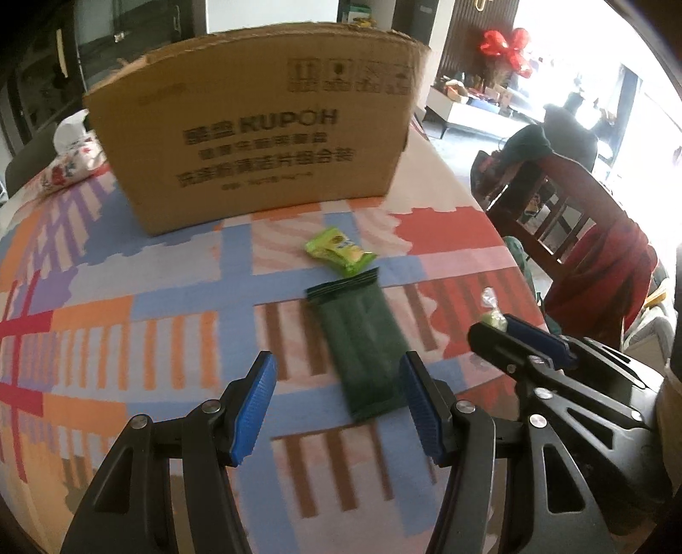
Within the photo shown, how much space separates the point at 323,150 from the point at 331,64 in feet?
0.223

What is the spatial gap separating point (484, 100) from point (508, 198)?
1.970 m

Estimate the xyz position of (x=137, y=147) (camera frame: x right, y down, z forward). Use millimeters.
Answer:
(-132, -94, 116)

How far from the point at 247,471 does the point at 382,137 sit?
0.241 meters

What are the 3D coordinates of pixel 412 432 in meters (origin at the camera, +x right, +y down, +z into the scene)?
(0.045, 0.086, 0.137)

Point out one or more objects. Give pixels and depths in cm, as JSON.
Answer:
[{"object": "small lime-green snack pouch", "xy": [338, 252], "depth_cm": 18.3}, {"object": "big cardboard box", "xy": [255, 141], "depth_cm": 15.0}, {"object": "tablecloth", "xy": [127, 272], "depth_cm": 17.2}, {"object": "dark green snack packet", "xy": [362, 349], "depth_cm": 15.0}]

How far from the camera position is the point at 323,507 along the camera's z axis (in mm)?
110

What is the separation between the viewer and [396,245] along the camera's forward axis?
20.6 cm

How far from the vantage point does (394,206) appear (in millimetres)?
230

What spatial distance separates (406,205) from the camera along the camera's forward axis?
0.233m

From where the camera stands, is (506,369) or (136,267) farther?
(136,267)

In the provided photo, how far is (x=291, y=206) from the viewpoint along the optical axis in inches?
8.57

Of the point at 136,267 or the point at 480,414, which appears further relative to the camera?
the point at 136,267

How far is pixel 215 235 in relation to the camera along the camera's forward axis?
19.7cm

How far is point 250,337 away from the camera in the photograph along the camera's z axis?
0.520ft

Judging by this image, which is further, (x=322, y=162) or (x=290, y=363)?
(x=322, y=162)

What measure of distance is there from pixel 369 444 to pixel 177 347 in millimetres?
137

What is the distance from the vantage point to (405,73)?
12.3 cm
